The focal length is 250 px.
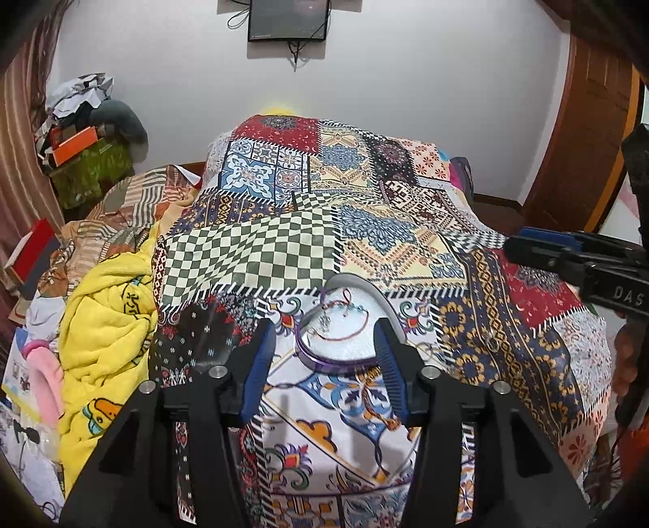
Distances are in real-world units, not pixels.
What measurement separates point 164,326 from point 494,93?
2004mm

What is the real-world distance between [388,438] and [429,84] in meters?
1.639

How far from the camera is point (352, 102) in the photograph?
1209 mm

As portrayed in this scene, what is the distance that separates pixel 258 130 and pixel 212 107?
2.872ft

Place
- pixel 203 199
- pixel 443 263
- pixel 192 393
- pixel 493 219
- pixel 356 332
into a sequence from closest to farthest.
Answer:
pixel 192 393 → pixel 356 332 → pixel 443 263 → pixel 203 199 → pixel 493 219

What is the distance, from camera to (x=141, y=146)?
3.787ft

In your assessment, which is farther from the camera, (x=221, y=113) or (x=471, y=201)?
(x=471, y=201)

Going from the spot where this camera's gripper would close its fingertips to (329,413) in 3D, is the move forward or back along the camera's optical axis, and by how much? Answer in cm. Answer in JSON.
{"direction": "forward", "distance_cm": 5.0}

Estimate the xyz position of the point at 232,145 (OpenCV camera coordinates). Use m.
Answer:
(-0.232, -0.288, 0.542)

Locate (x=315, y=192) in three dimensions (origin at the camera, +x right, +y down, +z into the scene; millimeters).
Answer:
(-23, -158, 553)

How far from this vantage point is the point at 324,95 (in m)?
1.167

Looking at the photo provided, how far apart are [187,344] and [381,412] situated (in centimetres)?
21.8

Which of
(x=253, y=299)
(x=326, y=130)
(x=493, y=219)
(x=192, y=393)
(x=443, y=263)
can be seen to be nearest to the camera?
(x=192, y=393)

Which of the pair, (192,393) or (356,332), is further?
(356,332)

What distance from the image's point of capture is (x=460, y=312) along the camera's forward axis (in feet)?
0.905

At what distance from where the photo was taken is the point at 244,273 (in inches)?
10.22

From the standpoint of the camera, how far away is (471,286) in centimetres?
29.6

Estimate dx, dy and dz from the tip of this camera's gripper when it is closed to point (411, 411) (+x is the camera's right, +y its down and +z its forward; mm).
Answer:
(26, 11, -67)

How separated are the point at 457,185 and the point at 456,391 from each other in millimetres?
836

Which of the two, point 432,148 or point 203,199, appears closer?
point 203,199

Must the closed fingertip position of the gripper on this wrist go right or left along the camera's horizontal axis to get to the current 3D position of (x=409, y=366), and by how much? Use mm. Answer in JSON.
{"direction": "right", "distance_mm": 31}

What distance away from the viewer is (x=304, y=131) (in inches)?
25.85

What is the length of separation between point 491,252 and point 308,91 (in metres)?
1.275

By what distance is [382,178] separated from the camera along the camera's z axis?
626mm

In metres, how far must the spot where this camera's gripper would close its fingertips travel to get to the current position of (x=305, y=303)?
0.132

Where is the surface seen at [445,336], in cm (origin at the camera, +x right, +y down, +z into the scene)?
(13.9, 8.6, 25.6)

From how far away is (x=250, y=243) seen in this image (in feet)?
0.982
